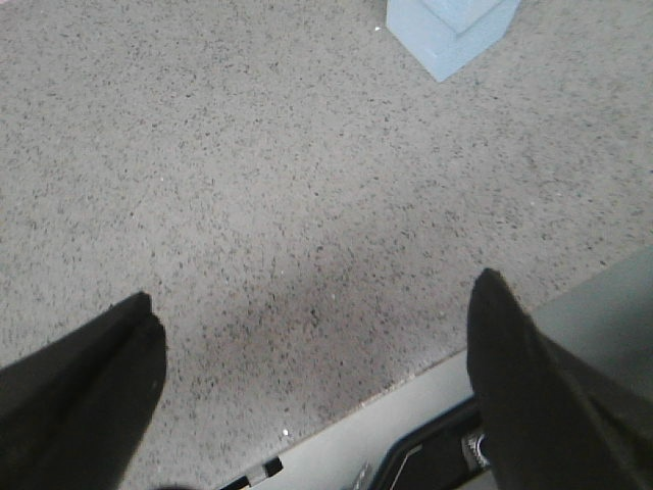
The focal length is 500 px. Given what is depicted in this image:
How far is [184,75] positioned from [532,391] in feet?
1.123

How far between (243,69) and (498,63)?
18.2 cm

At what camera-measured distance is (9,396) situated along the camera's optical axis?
0.066 metres

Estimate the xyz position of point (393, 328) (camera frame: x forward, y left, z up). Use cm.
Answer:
(30.9, -4.1, -6.5)

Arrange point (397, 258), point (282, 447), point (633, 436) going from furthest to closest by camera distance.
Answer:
point (397, 258), point (282, 447), point (633, 436)

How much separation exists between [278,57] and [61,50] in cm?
16.3

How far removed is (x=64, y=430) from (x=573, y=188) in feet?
1.079

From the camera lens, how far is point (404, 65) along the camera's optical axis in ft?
1.178

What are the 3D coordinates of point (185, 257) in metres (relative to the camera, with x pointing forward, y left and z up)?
(0.327, 0.093, -0.023)

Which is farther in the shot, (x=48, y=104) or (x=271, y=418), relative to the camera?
(x=48, y=104)

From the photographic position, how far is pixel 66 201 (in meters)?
0.342

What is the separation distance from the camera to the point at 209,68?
366mm

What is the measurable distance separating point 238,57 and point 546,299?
0.268 m

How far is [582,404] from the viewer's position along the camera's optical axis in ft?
0.235

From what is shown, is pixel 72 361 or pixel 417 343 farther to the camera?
pixel 417 343

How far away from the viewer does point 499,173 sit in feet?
1.096

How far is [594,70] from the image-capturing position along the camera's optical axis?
35.2cm

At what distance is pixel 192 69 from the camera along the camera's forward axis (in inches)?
14.44

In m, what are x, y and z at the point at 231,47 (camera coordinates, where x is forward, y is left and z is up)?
(0.371, 0.071, 0.129)

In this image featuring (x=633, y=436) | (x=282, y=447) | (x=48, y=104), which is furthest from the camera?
(x=48, y=104)

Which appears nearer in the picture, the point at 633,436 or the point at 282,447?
the point at 633,436

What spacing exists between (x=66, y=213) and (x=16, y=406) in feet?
1.015

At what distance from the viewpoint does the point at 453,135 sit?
343mm
